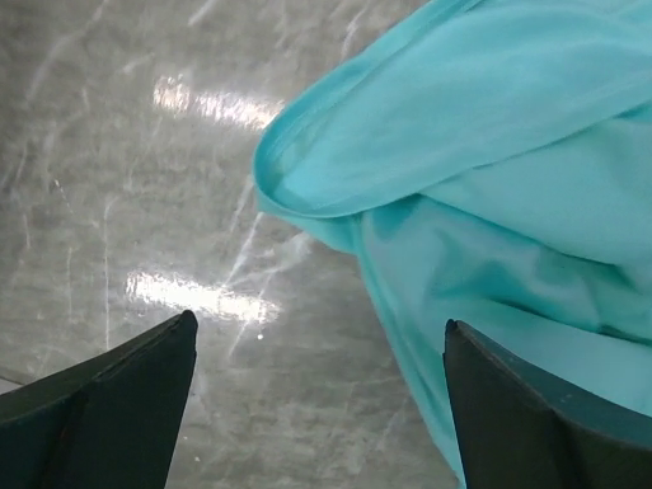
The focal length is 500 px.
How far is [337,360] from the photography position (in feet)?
0.935

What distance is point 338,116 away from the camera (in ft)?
0.857

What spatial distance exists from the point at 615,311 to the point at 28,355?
0.328 meters

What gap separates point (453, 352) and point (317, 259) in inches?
5.86

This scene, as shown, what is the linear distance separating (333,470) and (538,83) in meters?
0.242

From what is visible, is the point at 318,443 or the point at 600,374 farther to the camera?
the point at 318,443

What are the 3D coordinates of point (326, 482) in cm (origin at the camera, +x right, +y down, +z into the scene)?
(0.0, 14.5, 29.5)

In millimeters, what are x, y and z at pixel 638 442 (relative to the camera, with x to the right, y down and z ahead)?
(40, 25, 61)

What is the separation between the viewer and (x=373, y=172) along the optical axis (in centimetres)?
24.4

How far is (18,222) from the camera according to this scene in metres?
0.289

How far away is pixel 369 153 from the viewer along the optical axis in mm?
247

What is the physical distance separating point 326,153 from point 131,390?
0.174 meters

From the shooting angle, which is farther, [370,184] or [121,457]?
[370,184]

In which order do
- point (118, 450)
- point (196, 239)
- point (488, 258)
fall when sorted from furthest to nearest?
point (196, 239)
point (488, 258)
point (118, 450)

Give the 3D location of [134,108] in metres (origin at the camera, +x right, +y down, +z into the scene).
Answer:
(-0.104, -0.074, 0.276)

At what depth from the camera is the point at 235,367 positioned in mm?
290

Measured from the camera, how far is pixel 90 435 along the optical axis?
0.087 m

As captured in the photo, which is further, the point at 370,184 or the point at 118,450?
the point at 370,184

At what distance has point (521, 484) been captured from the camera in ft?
0.276

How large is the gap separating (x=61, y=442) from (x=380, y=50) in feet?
0.748

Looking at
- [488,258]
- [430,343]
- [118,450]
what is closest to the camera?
[118,450]

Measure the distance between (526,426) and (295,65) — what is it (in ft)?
0.751

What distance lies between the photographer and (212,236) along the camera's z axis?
28.2cm
